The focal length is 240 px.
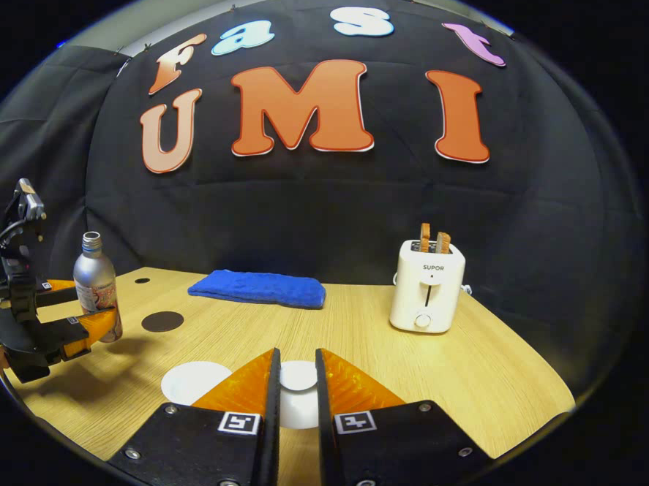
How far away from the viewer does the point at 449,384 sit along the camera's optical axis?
0.240 metres

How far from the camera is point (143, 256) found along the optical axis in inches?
30.03

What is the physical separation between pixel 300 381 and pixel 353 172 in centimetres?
54.1

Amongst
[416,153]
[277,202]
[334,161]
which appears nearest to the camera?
[416,153]

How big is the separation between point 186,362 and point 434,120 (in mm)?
766

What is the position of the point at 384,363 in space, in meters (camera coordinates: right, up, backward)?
(0.102, -0.215, -0.320)

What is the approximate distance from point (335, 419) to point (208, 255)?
74.7 cm

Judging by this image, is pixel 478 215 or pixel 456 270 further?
pixel 478 215

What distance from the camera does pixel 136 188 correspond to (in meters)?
0.685

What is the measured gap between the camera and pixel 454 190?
0.508m

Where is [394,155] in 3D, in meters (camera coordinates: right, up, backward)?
(0.176, 0.241, -0.519)

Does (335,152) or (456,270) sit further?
(335,152)

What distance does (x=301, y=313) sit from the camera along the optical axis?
1.678ft

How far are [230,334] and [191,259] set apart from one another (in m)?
0.450

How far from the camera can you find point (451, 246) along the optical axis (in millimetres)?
455

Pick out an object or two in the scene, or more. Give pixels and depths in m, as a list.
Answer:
- bottle (96, 283): 0.182 m
- white lid (298, 376): 0.113 m

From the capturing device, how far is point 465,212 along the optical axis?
0.516 metres

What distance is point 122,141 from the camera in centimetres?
62.4
